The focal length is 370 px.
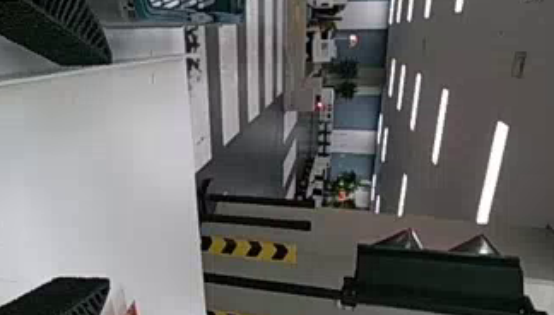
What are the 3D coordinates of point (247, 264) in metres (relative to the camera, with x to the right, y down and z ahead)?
(-0.227, 0.801, 2.740)

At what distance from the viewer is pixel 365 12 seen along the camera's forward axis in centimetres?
1409.9

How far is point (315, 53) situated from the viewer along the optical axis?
8.997m

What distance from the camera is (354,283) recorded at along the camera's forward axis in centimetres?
183.1

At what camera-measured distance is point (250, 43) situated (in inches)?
164.56

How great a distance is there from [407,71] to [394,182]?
2931 millimetres

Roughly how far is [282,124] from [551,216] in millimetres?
4510

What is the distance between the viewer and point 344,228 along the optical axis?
296.9 centimetres

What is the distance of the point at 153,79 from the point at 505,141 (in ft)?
13.645

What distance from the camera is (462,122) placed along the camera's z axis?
5292 millimetres

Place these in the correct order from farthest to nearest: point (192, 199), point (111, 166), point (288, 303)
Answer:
point (288, 303) > point (192, 199) > point (111, 166)

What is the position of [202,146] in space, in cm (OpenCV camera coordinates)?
(-58.9, -8.7, 289.3)

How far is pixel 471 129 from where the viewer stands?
4.923 metres

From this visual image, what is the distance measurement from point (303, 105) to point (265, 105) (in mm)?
1759

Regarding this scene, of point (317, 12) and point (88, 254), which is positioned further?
point (317, 12)

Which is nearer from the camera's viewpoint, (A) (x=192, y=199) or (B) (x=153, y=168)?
(B) (x=153, y=168)

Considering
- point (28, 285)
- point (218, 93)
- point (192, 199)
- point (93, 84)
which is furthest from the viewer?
point (218, 93)

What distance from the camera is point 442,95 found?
641.7cm

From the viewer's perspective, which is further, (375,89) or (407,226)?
(375,89)

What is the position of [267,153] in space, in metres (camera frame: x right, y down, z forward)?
(-0.152, -0.062, 5.601)

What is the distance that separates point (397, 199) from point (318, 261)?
7.430 metres

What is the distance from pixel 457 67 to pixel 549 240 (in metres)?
3.562

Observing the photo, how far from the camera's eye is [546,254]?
2665mm
